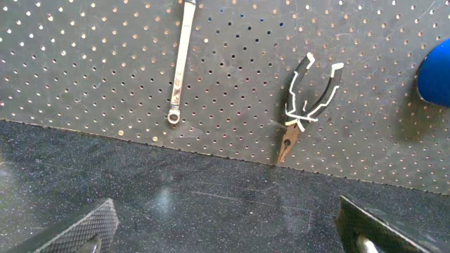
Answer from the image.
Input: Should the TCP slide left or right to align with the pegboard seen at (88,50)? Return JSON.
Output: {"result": "left"}
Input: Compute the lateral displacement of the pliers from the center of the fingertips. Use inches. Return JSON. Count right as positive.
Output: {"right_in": 4.2}
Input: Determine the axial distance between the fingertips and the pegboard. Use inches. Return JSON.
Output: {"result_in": 9.0}
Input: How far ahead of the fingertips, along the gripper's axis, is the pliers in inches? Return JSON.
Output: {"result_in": 9.7}
